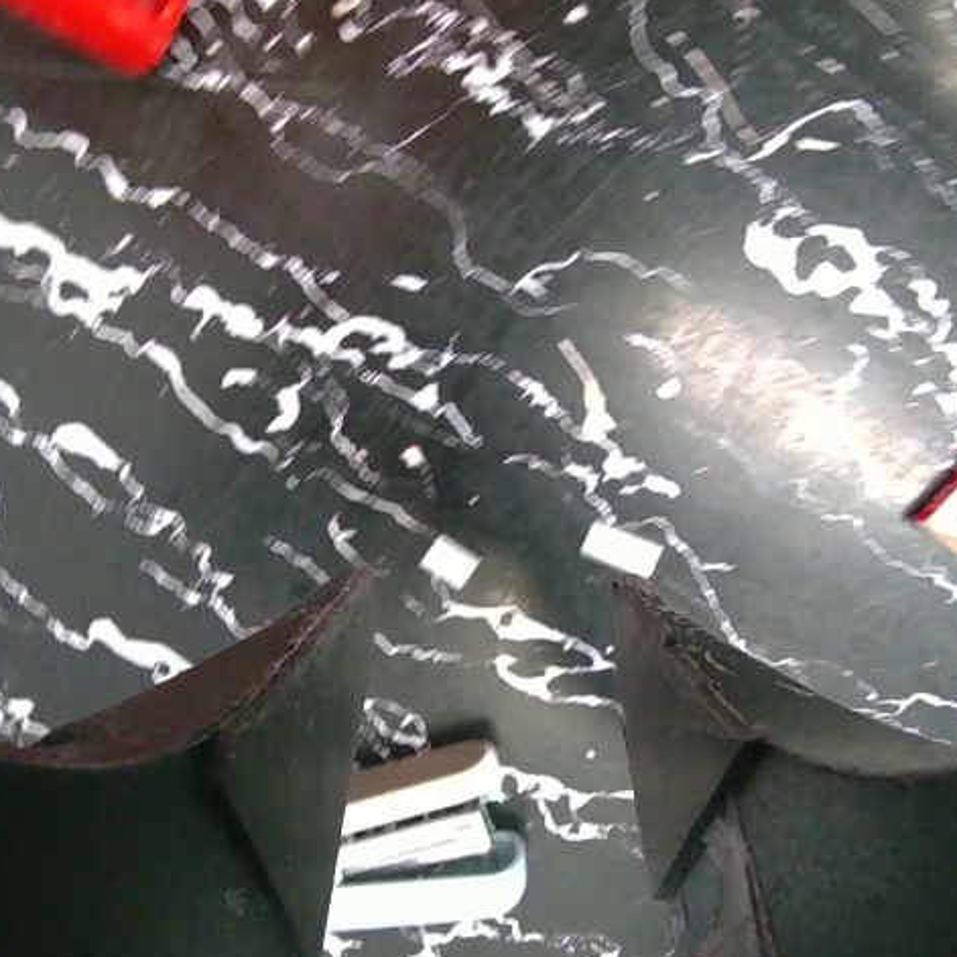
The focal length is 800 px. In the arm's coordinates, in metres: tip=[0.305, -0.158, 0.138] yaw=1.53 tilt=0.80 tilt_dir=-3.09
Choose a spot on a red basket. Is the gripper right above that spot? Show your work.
Red basket: at (122, 33)
Spot straight below the gripper: (527, 519)
Gap right in the picture ≈ -0.122 m
Gap up in the picture ≈ 0.148 m
Picture right, in the arm's axes = (cos(yaw), sin(yaw)) = (cos(1.53), sin(1.53)) = (0.041, 0.999)
Picture up, in the arm's axes = (-sin(yaw), cos(yaw)) = (-0.999, 0.041)
Move = gap right · picture right + gap up · picture up = -0.122 · (0.041, 0.999) + 0.148 · (-0.999, 0.041) = (-0.153, -0.116) m
Goal = tip + move = (0.305, -0.158) + (-0.153, -0.116) = (0.152, -0.274) m
Length of the move = √((-0.153)² + (-0.116)²) = 0.192 m
Lined up (within 0.02 m)? 0.192 ≥ 0.02, so no
